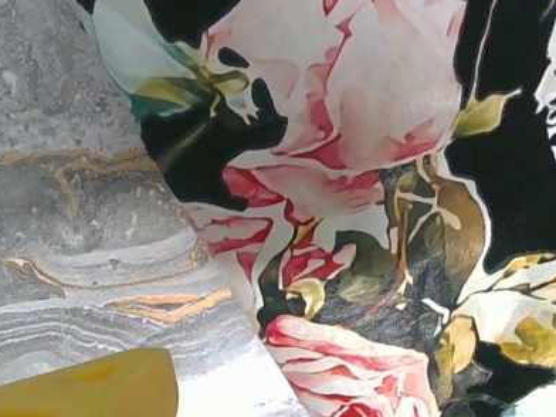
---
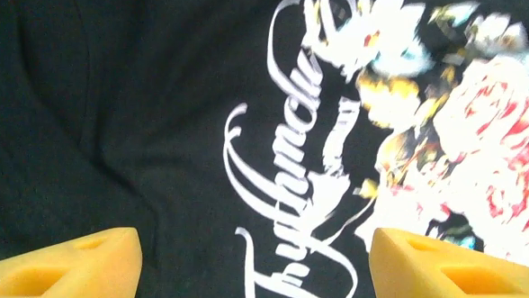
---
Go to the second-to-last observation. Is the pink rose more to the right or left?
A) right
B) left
A) right

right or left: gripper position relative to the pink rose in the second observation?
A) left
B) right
A) left

